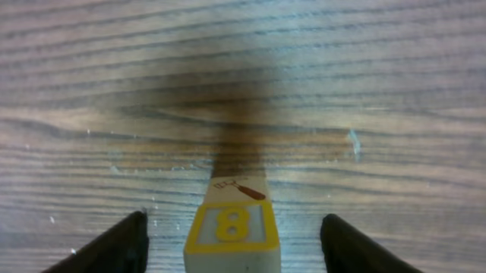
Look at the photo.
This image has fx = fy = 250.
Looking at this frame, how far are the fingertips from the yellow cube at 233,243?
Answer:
The fingertips are 21 mm from the yellow cube at 233,243.
